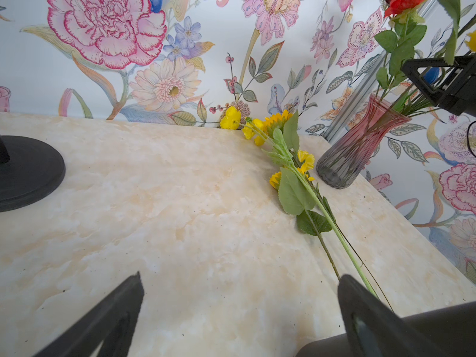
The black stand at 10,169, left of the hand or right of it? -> left
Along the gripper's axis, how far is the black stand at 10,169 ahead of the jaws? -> 153 mm
